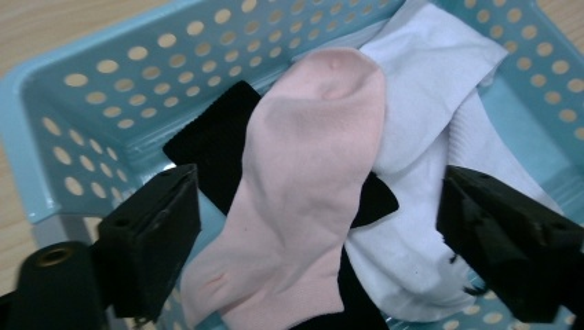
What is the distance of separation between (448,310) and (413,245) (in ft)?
0.128

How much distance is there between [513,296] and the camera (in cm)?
6.8

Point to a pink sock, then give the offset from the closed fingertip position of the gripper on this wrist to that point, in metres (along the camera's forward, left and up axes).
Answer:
(303, 200), offset (0.053, 0.003, -0.012)

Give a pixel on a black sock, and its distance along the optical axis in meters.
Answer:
(212, 147), 0.193 meters

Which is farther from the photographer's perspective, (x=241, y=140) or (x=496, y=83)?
(x=496, y=83)

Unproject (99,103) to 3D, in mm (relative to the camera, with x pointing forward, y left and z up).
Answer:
(156, 101, 32)

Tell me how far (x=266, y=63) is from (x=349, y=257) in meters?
0.138

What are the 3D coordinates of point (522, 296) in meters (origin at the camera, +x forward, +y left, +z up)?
(0.065, -0.051, -0.029)

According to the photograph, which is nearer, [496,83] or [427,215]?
[427,215]

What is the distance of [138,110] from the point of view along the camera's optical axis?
177 mm

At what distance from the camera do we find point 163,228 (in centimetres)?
7.2

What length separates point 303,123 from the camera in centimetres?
17.8

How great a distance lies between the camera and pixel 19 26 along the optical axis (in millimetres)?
222

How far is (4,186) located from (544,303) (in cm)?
27.2

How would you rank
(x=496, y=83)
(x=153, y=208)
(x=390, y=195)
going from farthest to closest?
(x=496, y=83) > (x=390, y=195) > (x=153, y=208)

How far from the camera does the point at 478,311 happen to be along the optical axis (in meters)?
0.161

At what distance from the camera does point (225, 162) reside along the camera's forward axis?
0.631ft

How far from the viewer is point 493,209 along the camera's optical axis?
7.5 cm

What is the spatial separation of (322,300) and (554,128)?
0.202m
